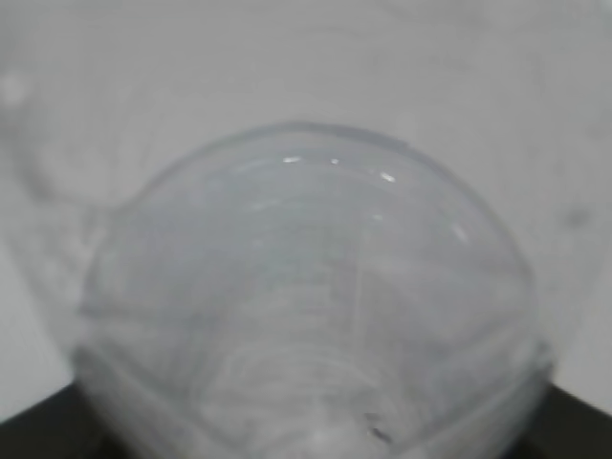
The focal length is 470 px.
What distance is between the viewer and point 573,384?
0.35 m
